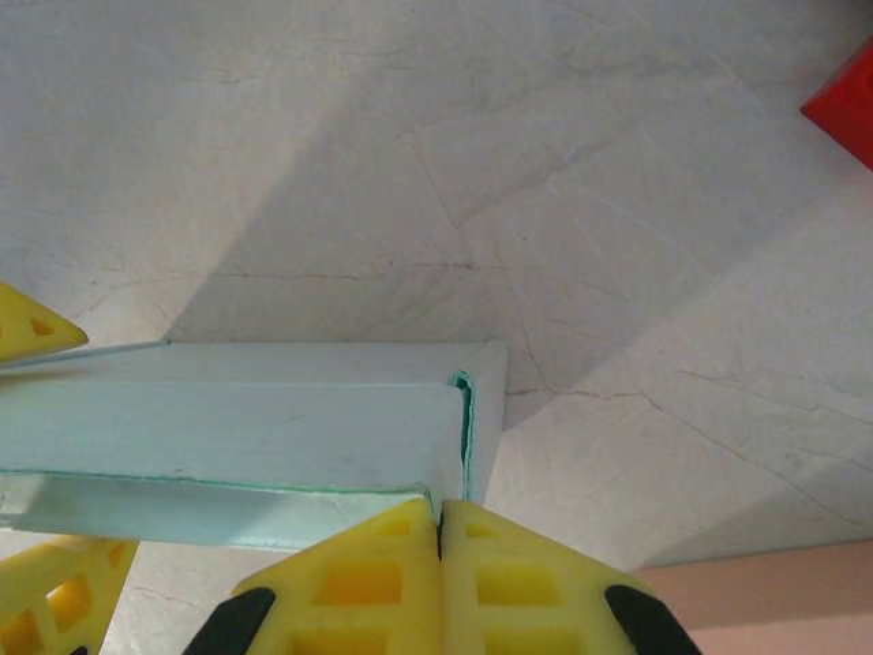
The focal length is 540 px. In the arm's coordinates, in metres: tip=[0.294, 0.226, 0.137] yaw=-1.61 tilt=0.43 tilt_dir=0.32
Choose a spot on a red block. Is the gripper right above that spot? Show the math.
Red block: at (840, 108)
Where the gripper would land: (456, 483)
Offset right in the picture ≈ 0.114 m
Offset up in the picture ≈ 0.099 m
Picture right, in the arm's axes = (cos(yaw), sin(yaw)) = (cos(-1.61), sin(-1.61)) = (-0.039, -0.999)
Picture up, in the arm's axes = (-sin(yaw), cos(yaw)) = (0.999, -0.039)
Move = offset right × picture right + offset up × picture up = 0.114 × (-0.039, -0.999) + 0.099 × (0.999, -0.039) = (0.094, -0.118) m
Target = tip + move = (0.294, 0.226) + (0.094, -0.118) = (0.388, 0.108) m
Distance to move = √(0.094² + (-0.118)²) = 0.151 m
Lined up (within 0.02 m)? 0.151 ≥ 0.02, so no
